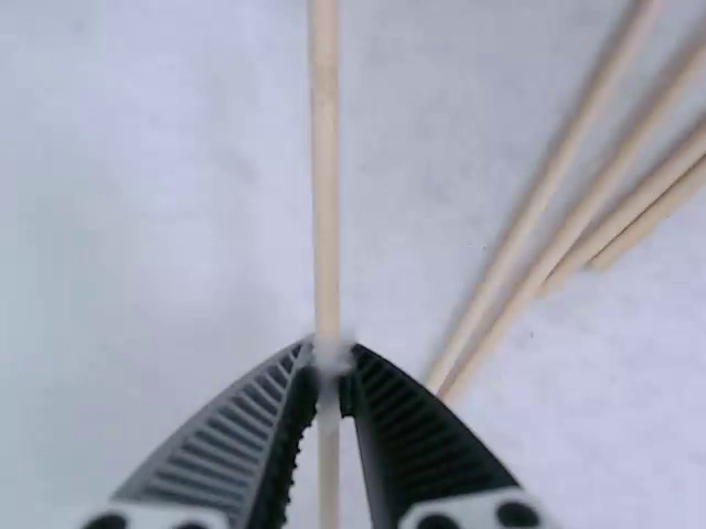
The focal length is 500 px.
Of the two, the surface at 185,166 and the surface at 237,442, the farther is the surface at 185,166.
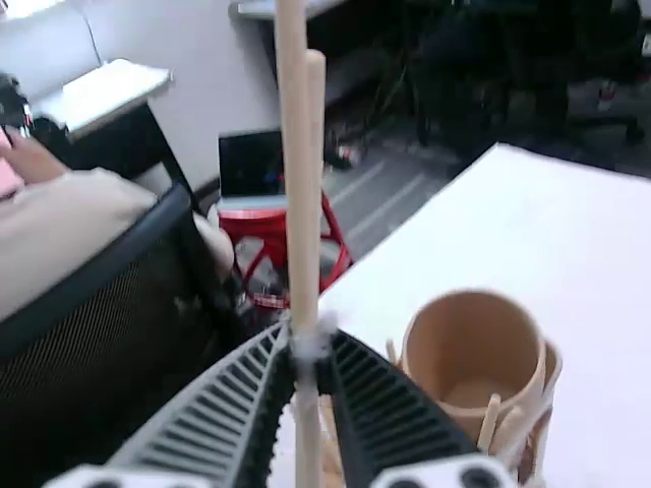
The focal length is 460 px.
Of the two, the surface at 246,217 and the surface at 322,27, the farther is the surface at 322,27.
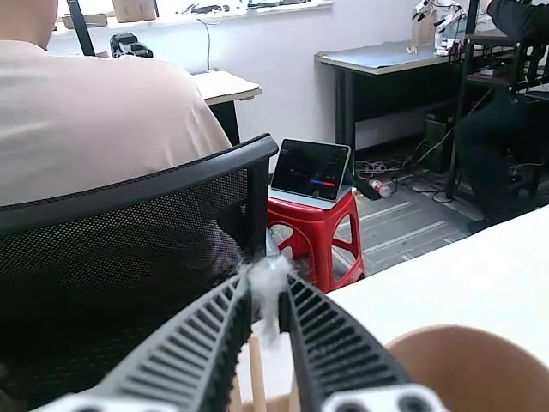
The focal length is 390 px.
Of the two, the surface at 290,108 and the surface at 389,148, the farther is the surface at 389,148.
